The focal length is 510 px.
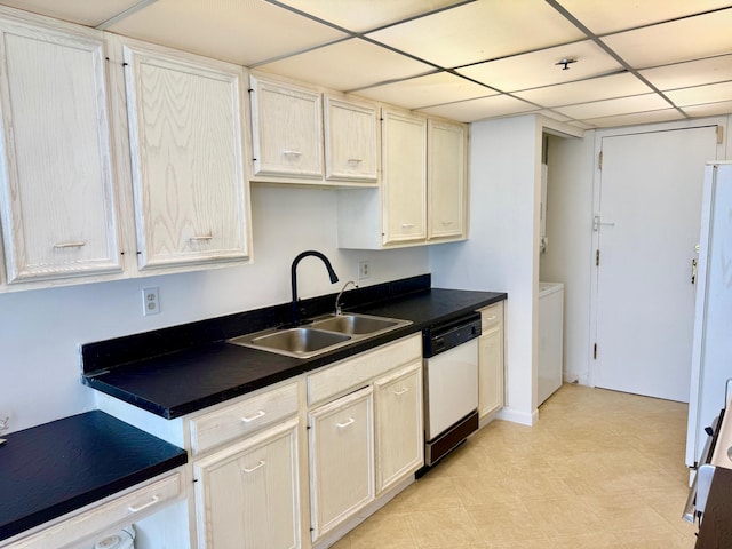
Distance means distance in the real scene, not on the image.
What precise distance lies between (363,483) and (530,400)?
1634mm

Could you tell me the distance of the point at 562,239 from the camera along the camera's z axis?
4316 mm

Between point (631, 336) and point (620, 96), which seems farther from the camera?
point (631, 336)

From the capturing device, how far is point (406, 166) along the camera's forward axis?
3041 mm

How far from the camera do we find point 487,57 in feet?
6.70

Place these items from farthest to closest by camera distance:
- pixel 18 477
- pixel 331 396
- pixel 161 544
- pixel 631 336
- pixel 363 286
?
1. pixel 631 336
2. pixel 363 286
3. pixel 331 396
4. pixel 161 544
5. pixel 18 477

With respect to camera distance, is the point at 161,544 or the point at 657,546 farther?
the point at 657,546

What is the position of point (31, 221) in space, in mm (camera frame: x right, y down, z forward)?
(-992, -158, 1516)

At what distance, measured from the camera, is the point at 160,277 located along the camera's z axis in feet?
7.09

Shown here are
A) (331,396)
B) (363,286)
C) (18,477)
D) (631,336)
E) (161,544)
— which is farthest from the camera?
(631,336)

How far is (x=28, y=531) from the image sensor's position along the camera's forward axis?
1.25 m

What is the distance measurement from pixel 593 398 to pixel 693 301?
1.04 m

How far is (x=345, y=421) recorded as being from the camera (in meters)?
2.25

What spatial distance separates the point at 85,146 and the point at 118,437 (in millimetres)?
952

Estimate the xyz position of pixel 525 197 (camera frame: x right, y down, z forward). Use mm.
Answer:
(1057, -512, 3387)

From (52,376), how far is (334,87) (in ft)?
5.72

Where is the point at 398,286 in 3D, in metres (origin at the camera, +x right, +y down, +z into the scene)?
(0.23, 0.08, 3.56)

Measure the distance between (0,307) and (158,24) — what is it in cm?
107

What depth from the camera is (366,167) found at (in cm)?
274

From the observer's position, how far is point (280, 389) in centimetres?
194

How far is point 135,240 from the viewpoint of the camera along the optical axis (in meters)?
1.78

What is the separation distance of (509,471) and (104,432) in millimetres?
2175
